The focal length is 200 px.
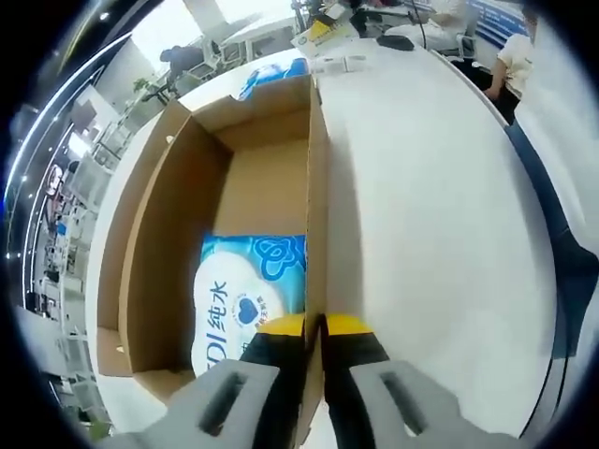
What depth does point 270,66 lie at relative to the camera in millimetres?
226

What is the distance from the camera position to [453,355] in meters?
0.11

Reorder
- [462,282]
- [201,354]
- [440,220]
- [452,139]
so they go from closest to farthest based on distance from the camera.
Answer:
1. [201,354]
2. [462,282]
3. [440,220]
4. [452,139]

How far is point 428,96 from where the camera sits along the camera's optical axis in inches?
8.54

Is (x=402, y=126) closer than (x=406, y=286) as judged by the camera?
No

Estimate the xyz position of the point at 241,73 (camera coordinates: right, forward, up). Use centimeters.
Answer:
(-19.2, 40.4, 43.9)

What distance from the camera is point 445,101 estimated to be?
207 millimetres

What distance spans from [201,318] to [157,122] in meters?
0.26

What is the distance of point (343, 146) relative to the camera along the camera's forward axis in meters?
0.21

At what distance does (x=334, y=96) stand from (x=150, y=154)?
1.042 feet

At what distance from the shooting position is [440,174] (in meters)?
0.17

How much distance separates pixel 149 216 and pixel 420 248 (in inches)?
9.80

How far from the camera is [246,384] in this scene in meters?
0.05

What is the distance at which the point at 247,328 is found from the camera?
107 mm

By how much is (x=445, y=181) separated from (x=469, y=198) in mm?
33

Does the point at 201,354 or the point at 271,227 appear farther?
the point at 271,227

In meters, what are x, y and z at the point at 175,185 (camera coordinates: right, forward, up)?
(-0.141, 0.169, 0.045)
